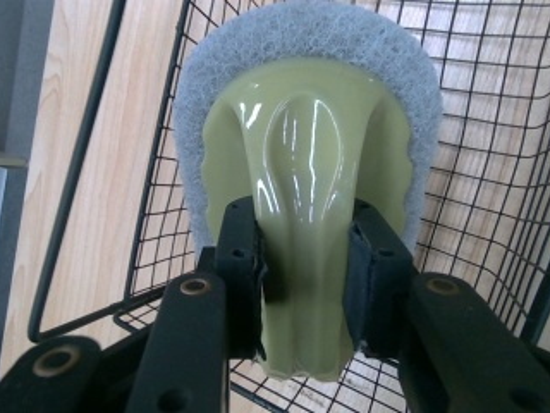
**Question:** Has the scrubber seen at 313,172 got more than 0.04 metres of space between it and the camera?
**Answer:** Yes.

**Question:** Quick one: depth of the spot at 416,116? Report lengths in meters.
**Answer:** 0.11

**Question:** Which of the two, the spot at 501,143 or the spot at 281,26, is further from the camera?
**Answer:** spot at 501,143

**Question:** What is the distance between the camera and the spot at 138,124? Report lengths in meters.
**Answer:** 0.26

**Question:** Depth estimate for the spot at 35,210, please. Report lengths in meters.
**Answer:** 0.31

